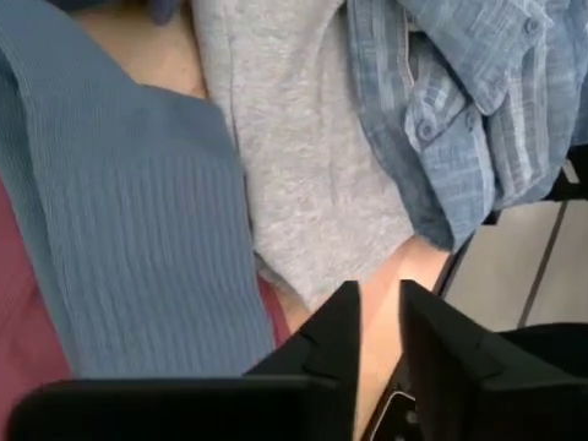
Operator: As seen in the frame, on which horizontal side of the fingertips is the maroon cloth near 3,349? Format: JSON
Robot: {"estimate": "left"}
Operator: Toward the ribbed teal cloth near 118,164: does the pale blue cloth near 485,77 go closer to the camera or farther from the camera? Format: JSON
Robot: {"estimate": "closer"}
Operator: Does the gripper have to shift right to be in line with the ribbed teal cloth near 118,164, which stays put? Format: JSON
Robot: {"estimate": false}
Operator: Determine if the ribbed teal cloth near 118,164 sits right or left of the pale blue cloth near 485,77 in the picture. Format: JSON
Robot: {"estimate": "left"}
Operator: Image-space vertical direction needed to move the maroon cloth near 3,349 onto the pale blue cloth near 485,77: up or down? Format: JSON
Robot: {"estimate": "up"}
